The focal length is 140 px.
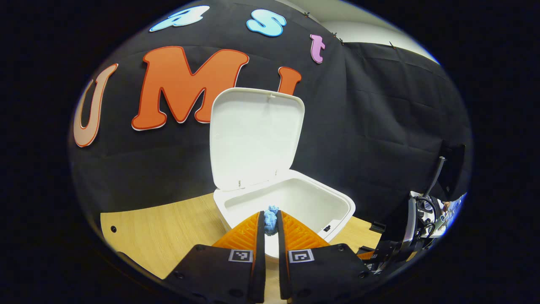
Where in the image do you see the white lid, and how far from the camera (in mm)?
(255, 135), 230 mm

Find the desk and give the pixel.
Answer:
(168,232)

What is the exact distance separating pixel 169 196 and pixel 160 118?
31.8 centimetres

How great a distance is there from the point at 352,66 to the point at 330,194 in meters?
1.025

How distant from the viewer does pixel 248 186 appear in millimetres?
257

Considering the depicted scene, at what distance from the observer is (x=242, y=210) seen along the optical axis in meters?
0.265

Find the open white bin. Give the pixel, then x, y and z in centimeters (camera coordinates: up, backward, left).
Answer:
[286,202], at (-14.2, -33.1, -4.3)

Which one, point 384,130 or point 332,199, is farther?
point 384,130

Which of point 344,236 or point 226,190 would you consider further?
point 344,236

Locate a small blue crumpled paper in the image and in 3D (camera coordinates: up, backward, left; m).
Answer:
(270, 220), at (-0.074, -0.121, 0.000)

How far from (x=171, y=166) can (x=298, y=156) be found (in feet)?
2.239

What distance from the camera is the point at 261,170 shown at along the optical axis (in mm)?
273

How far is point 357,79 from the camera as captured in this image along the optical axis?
2.068ft

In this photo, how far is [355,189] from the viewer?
2.296 ft

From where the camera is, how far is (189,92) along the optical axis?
0.993ft

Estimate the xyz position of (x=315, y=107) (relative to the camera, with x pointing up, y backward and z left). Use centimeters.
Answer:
(33.0, -75.1, -27.8)

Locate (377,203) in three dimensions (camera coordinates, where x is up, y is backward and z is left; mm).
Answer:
(-339, -585, -660)

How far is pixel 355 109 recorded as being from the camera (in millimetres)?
685

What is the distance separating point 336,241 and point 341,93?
0.930m

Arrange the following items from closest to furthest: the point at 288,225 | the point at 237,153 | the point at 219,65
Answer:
the point at 288,225
the point at 237,153
the point at 219,65

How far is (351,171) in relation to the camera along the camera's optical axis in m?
0.723
